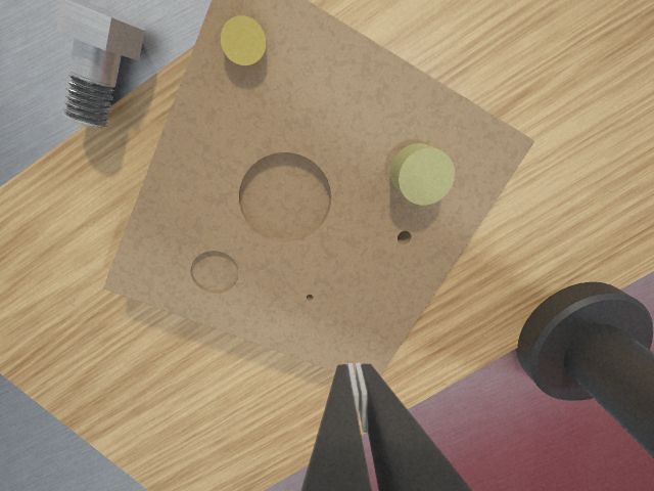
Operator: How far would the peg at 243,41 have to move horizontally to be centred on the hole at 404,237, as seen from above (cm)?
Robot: 12.6
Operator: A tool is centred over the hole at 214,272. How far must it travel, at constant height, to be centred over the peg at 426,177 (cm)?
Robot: 12.1
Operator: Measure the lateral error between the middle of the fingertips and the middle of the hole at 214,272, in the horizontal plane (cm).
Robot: 6.0
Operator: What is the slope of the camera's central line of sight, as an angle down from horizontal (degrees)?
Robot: 68
